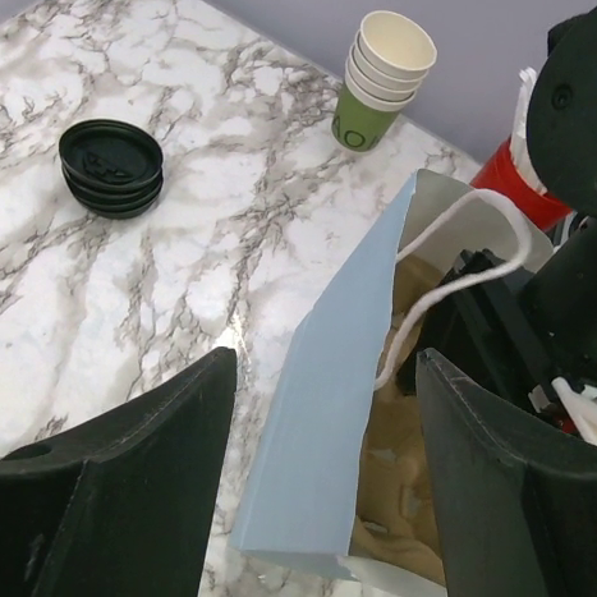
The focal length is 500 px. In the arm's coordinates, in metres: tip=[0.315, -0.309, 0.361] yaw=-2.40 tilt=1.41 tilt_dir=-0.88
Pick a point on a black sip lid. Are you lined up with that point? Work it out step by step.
Black sip lid: pixel (110, 159)
Going straight down, the gripper lands at: (215, 505)
Gap right in the image: about -0.147 m
Gap up in the image: about 0.304 m
Image right, in the arm's axes = (cos(yaw), sin(yaw)) = (cos(-2.40), sin(-2.40)) = (-0.737, -0.675)
Image up, in the arm's axes = (-sin(yaw), cos(yaw)) = (0.675, -0.737)
Move = gap right * image right + gap up * image up = -0.147 * (-0.737, -0.675) + 0.304 * (0.675, -0.737) = (0.314, -0.125) m
Target = tip + move = (0.315, -0.309) + (0.314, -0.125) = (0.629, -0.434) m
Length of the move = sqrt(0.314^2 + (-0.125)^2) = 0.338 m
Lined up (within 0.02 m)? 0.338 >= 0.02, so no
